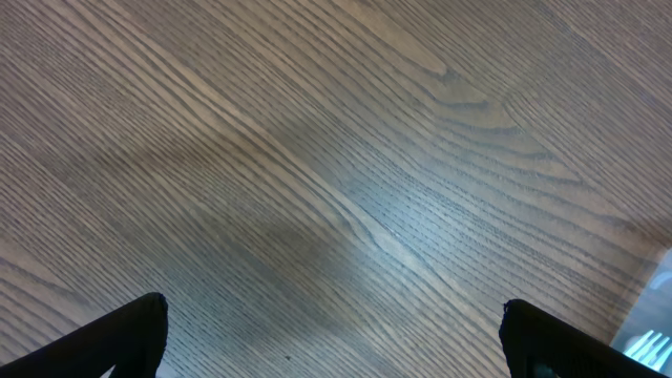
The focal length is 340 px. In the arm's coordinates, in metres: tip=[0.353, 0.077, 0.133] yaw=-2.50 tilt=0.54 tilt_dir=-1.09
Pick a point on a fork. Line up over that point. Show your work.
Fork: pixel (643, 352)
Spot straight below the gripper: (315, 253)
Error right in the image ≈ 0.243 m
Error up in the image ≈ -0.073 m
Image right, in the arm's axes = (cos(yaw), sin(yaw)) = (cos(-2.50), sin(-2.50)) = (-0.801, -0.598)
Image up, in the arm's axes = (-sin(yaw), cos(yaw)) = (0.598, -0.801)
Move = error right * image right + error up * image up = 0.243 * (-0.801, -0.598) + (-0.073) * (0.598, -0.801) = (-0.238, -0.087) m
Goal = tip + move = (0.353, 0.077) + (-0.238, -0.087) = (0.115, -0.010) m
Distance to move = sqrt((-0.238)^2 + (-0.087)^2) = 0.253 m
Lined up before the move (within 0.02 m)? 0.253 >= 0.02, so no
